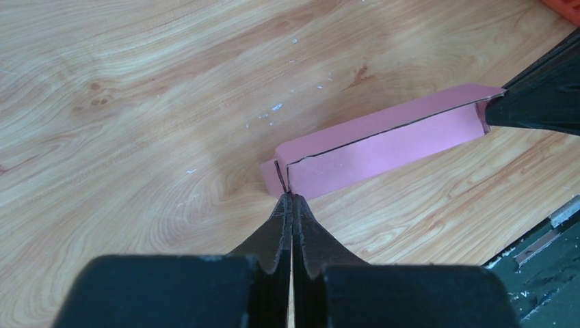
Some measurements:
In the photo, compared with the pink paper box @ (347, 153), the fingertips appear lower.
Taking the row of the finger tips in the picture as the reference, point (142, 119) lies above it.
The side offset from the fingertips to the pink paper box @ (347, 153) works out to 1 inch to the right.
